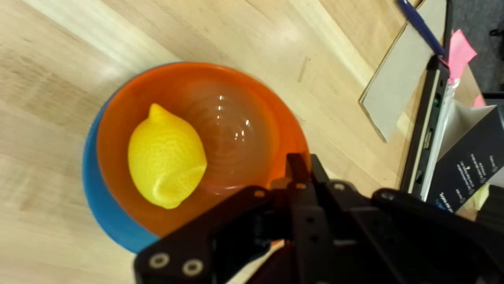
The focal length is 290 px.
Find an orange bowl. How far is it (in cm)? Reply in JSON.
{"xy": [224, 85], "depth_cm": 17.1}
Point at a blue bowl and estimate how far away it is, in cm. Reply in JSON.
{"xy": [104, 205], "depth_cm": 16.4}
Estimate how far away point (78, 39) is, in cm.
17.4
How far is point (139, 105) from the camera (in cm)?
16.1
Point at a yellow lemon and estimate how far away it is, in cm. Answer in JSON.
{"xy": [167, 157], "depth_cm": 15.8}
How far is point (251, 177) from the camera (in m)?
0.195
